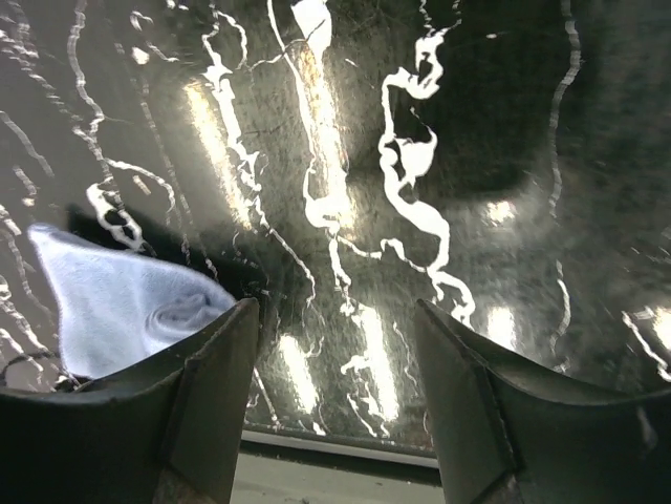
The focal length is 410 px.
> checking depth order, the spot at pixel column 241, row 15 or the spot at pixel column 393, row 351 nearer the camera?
The spot at pixel column 241, row 15.
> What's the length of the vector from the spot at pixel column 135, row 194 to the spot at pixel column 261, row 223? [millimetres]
73 millimetres.
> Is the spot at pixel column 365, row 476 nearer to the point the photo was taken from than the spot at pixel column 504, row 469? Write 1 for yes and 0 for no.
0
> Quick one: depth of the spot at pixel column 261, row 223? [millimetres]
204 millimetres.
